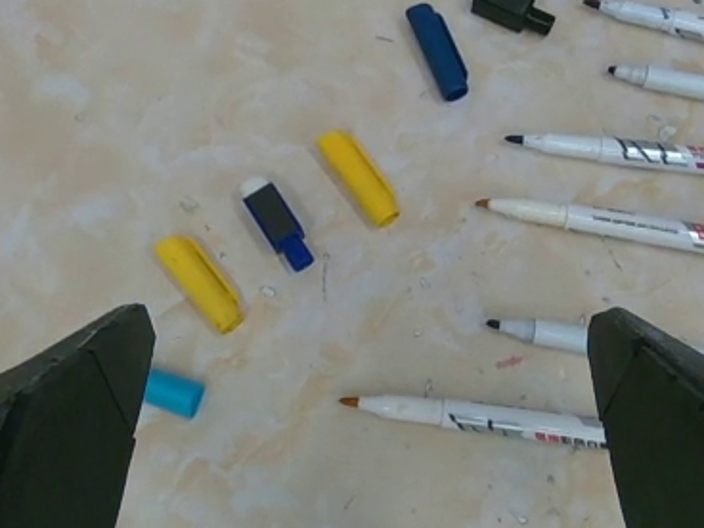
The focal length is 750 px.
Depth estimate for the surface at column 111, row 351, please.
Options: 29.3 cm | 12.9 cm | 19.5 cm
12.9 cm

how far the surface at column 425, row 502 from the surface at column 111, row 351
Options: 74.5 cm | 34.5 cm | 15.9 cm | 161.3 cm
15.9 cm

How far back from the lens is the surface at column 473, row 115?
Options: 29.6 cm | 59.4 cm
29.6 cm

